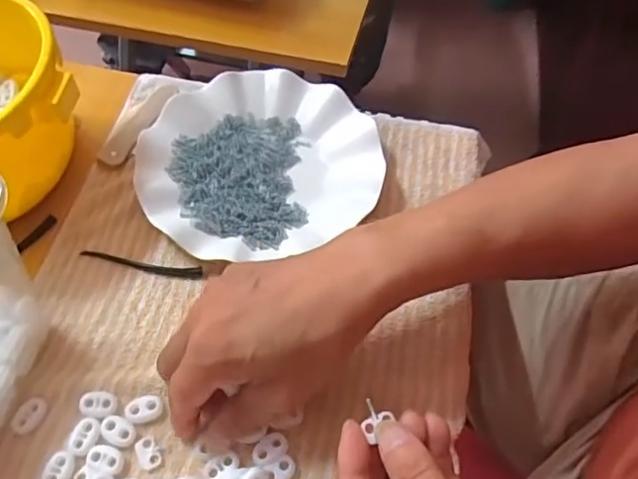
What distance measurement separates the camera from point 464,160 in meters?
0.462

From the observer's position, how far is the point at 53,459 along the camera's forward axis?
313mm

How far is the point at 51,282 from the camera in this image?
380 mm

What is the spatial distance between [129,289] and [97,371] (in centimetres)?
6.1

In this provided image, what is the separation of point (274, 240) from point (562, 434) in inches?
10.48

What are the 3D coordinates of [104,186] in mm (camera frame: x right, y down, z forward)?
(-168, -42, 428)

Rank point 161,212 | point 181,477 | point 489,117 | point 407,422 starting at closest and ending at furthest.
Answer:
point 407,422, point 181,477, point 161,212, point 489,117

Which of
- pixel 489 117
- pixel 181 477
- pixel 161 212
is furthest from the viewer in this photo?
pixel 489 117

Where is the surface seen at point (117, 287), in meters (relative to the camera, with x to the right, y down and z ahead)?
(-0.141, 0.034, 0.383)

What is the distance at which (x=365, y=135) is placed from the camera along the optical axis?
44.3cm

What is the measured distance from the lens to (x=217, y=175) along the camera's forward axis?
41.7 centimetres

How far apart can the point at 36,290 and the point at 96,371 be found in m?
0.080

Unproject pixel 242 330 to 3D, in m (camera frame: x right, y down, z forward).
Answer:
(-0.038, 0.045, 0.277)

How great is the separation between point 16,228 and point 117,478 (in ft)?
0.656

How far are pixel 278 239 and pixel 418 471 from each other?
18.5cm

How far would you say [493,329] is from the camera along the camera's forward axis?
0.507 m

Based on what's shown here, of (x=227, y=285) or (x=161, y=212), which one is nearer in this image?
(x=227, y=285)

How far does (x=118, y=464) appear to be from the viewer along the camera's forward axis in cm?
31.7

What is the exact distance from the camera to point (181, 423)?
0.999ft

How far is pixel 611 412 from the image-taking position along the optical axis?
0.426m

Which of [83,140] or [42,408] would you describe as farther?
[83,140]

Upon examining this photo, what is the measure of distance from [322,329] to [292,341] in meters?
0.017

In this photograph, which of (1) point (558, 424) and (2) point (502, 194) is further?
(1) point (558, 424)
